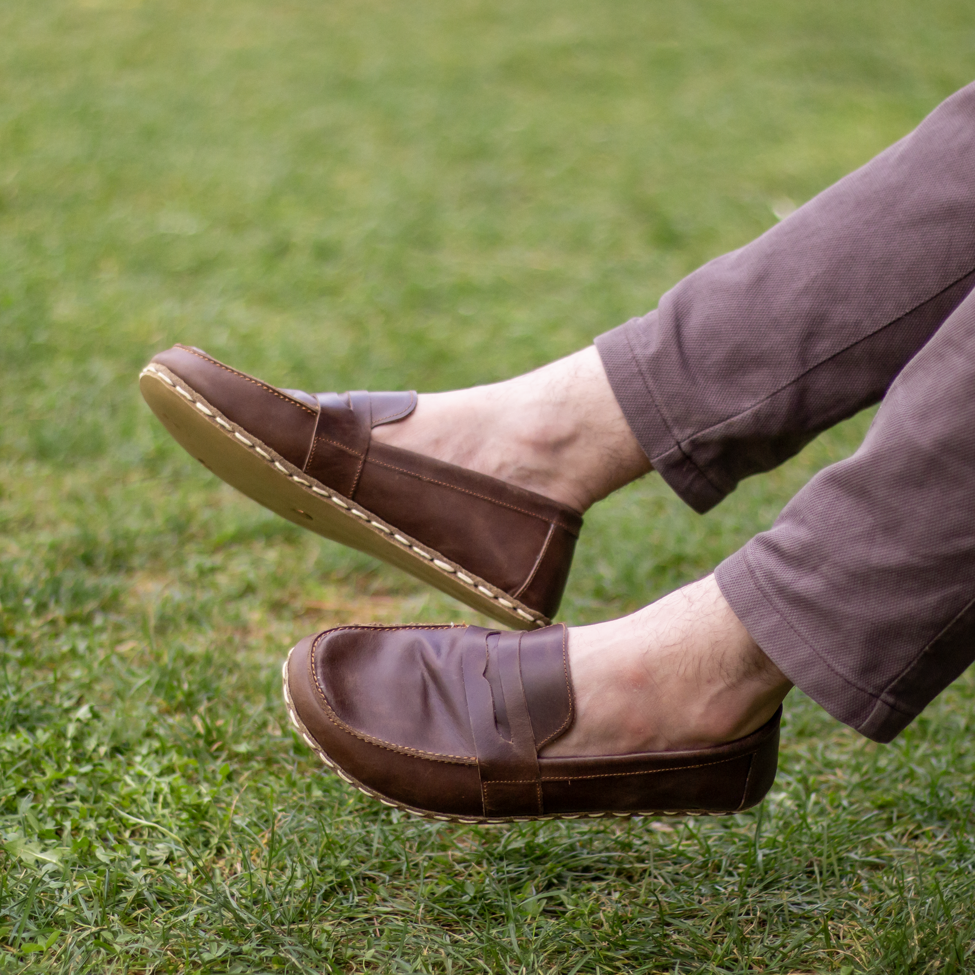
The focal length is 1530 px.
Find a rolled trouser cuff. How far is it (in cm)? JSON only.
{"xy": [650, 413], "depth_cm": 90.2}
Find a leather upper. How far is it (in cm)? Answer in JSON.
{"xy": [494, 726], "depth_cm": 83.3}
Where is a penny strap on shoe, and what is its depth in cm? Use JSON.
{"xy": [513, 714], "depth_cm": 83.2}
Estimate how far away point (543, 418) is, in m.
0.940
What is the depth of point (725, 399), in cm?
88.1
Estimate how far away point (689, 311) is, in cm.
90.2
